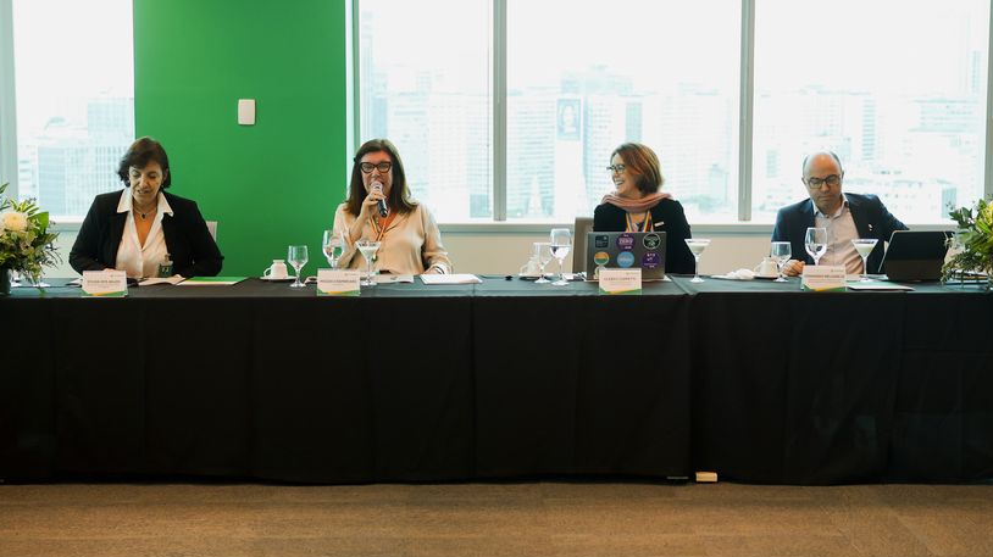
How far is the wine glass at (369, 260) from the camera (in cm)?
395.1
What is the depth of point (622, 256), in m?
3.926
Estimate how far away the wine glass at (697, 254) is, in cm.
394.9
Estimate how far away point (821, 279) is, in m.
3.768
